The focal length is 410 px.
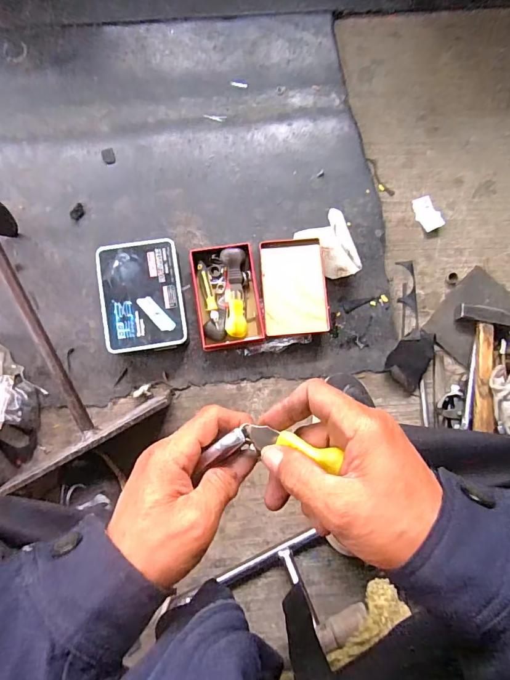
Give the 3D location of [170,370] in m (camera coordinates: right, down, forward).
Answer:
(-0.128, 0.047, 0.627)

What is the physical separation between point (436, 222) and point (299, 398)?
0.537 metres

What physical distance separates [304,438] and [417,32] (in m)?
0.728

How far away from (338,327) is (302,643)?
1.389ft

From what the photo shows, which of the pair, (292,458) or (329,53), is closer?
(292,458)

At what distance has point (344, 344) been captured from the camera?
2.151 ft

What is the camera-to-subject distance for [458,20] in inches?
26.03

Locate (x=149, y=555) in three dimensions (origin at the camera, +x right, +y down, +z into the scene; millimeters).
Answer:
(-61, 125, 237)

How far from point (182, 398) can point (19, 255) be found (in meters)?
0.327

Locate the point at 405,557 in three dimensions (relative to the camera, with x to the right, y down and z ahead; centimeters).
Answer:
(7.8, 11.2, 21.2)

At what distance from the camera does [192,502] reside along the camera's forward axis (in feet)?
0.830

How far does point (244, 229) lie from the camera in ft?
2.153

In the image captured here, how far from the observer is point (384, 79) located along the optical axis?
677 millimetres

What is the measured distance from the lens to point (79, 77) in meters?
0.645

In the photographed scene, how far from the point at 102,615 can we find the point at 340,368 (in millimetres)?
493

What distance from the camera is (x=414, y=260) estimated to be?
2.221 feet

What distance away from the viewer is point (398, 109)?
68.0cm

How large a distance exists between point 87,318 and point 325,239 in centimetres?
38.7

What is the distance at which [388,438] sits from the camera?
0.234m

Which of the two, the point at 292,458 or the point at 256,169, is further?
the point at 256,169
